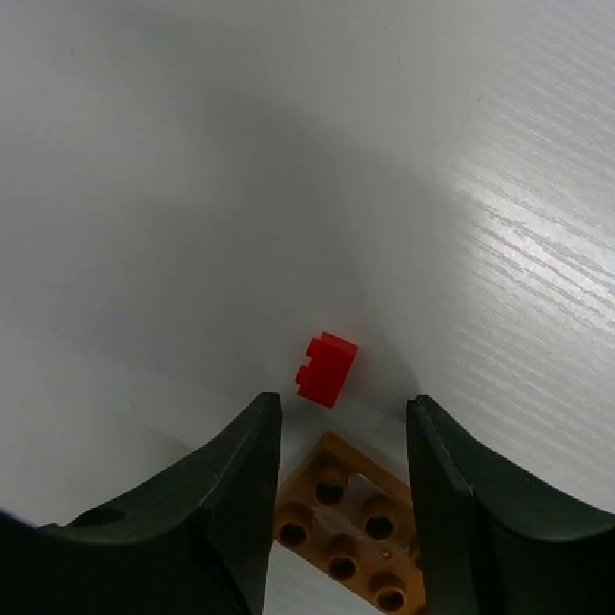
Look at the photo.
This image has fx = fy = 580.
Give the depth of the orange-brown lego seen at (344, 516) relative to the camera. Report lengths in centimetres. Roughly is fine. Answer in a sentence. Answer: The orange-brown lego seen at (344, 516) sits about 15 centimeters away.
Give me the longest visible dimension of the small red lego seen at (321, 378). Report lengths in centimetres. Roughly is fine. Answer in a sentence. Answer: It comes to about 2 centimeters.
I'm wondering how far the small red lego seen at (321, 378) is from the orange-brown lego seen at (344, 516). Report lengths in centimetres. Roughly is fine. Answer in a sentence. Answer: They're about 4 centimeters apart.
